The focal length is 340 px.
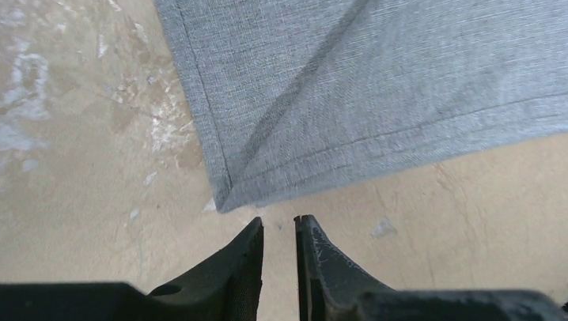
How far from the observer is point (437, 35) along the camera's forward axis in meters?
0.173

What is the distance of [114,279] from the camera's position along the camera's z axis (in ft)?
0.656

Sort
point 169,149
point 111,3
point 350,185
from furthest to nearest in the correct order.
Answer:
point 350,185 → point 169,149 → point 111,3

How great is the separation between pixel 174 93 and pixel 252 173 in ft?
0.187

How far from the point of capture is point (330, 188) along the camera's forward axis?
0.197 meters

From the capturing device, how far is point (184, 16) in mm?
156

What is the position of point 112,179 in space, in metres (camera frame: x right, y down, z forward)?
(-0.088, 0.010, 0.178)

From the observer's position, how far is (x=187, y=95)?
0.168 metres

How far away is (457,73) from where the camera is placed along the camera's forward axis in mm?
182

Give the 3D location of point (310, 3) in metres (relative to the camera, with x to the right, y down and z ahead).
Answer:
(0.013, -0.074, 0.160)

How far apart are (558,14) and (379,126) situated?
114mm

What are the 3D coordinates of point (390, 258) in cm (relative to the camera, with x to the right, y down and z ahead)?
(7.2, 6.6, 22.4)

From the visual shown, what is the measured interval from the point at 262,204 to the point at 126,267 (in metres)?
0.086

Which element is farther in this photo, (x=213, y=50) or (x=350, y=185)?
(x=350, y=185)

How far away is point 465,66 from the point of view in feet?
0.594

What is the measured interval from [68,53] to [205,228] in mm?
108

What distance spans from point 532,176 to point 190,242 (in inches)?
8.79

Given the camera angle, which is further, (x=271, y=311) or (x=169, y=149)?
(x=271, y=311)

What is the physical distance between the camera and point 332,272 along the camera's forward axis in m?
0.086

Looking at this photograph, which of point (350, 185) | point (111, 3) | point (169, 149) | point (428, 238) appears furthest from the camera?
point (428, 238)

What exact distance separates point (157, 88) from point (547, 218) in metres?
0.269

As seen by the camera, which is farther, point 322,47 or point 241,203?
point 241,203

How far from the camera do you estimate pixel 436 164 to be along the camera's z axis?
202mm
